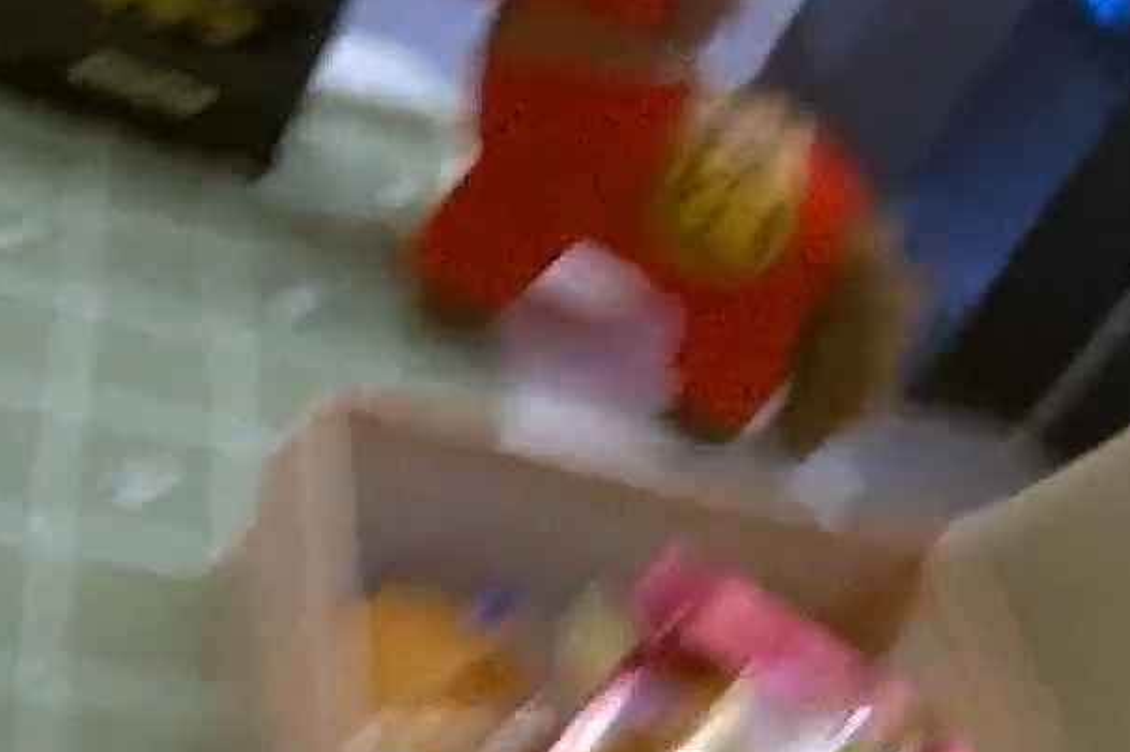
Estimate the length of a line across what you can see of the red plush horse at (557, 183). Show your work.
Physical size ≈ 12.2 cm
Edges: (414, 257), (730, 95)
Size in the image = √((730 - 414)² + (257 - 95)²) = 355 px
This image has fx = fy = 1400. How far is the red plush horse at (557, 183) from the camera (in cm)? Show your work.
Distance from the camera = focal length × physical size / size in the image = 1400 × 12.2 / 355 = 48.1 cm
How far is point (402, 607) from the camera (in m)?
0.349
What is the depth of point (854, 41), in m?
3.048
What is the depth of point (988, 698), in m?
0.367
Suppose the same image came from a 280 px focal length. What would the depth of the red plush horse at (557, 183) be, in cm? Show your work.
Distance from the camera = focal length × physical size / size in the image = 280 × 12.2 / 355 = 9.6 cm
